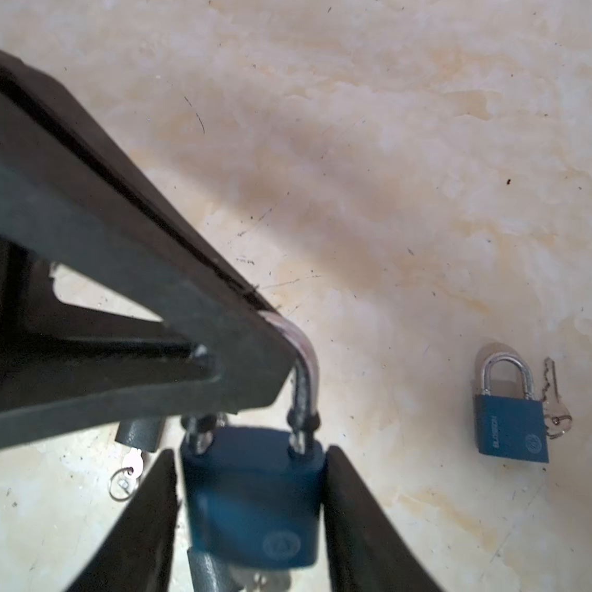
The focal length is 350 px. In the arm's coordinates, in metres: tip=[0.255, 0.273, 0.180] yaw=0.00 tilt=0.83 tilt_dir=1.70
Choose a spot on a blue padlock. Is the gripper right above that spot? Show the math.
Blue padlock: pixel (255, 502)
Spot straight below the gripper: (240, 472)
Error right in the image ≈ 0.006 m
Error up in the image ≈ -0.004 m
Image right, in the arm's axes = (cos(yaw), sin(yaw)) = (cos(0.00), sin(0.00)) = (1.000, 0.000)
Image up, in the arm's axes = (-sin(yaw), cos(yaw)) = (0.000, 1.000)
Move = error right * image right + error up * image up = 0.006 * (1.000, 0.000) + (-0.004) * (0.000, 1.000) = (0.006, -0.004) m
Goal = tip + move = (0.255, 0.273) + (0.006, -0.004) = (0.261, 0.269) m
Length of the move = sqrt(0.006^2 + (-0.004)^2) = 0.007 m
Lined up (within 0.02 m)? 0.007 < 0.02, so yes
